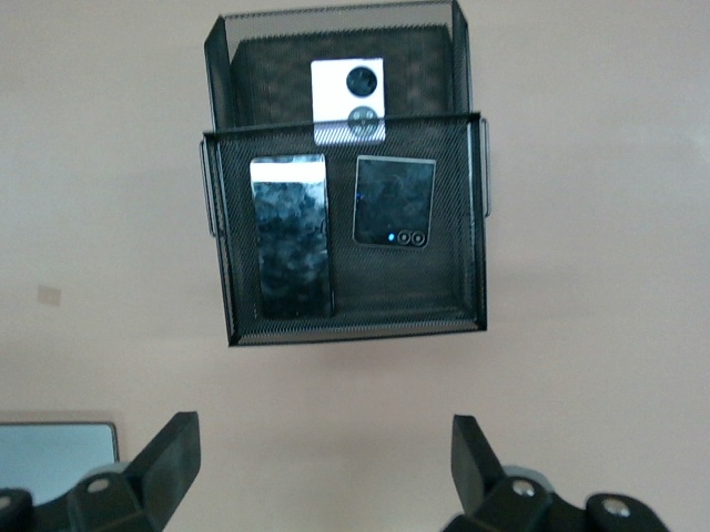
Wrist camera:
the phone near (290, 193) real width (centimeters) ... 6.9
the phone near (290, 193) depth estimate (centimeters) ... 41.0
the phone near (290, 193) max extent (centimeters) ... 15.8
